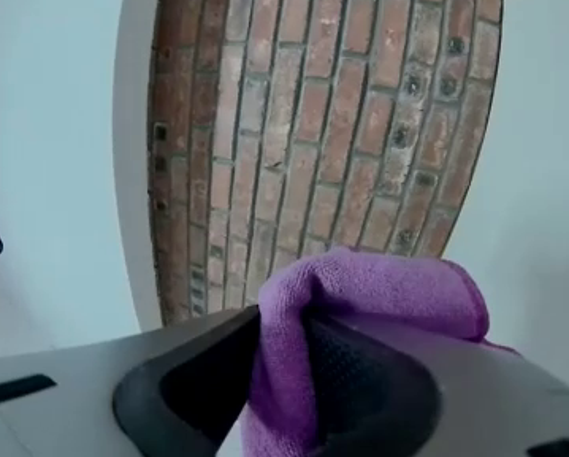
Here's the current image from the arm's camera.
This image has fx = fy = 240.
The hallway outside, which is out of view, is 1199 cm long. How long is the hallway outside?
1199 cm.
please estimate depth for the bunched purple microfibre cloth at (368, 289)
Give it in cm.
~9.9 cm
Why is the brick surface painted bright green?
It isn't green; the bricks are mostly reddish-brown with grey mortar.
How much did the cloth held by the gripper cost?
Can't tell from the photo.
How far off is the spot at pixel (327, 332) from whoever took this picture? Give it in cm.
~9.1 cm
Compute the depth difference, the spot at pixel (358, 208) minus the spot at pixel (308, 381). Give it in cm.
~35.7 cm
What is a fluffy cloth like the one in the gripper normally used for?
Wiping and cleaning surfaces.
